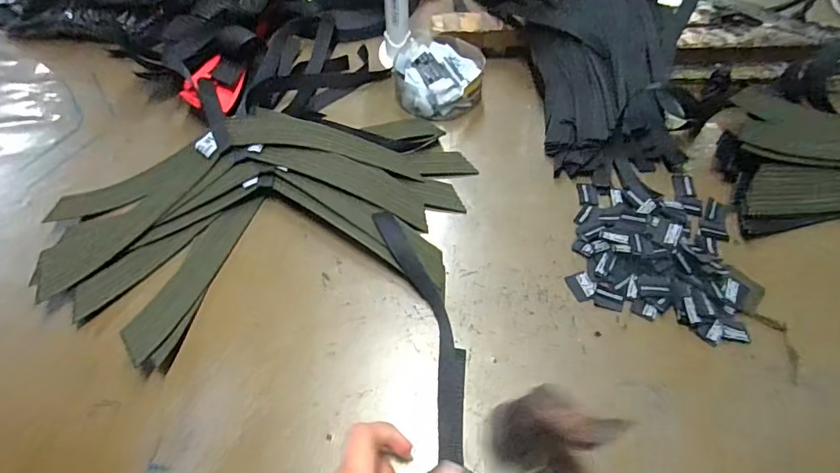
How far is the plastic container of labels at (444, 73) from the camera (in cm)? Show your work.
Edge pixels: (391, 75), (483, 75)
Physical span ≈ 10.4 cm
Span in the image = 483 − 391 = 92 px
Focal length ≈ 450 px
Depth = focal length × physical span / span in the image = 450 × 10.4 / 92 = 50.9 cm
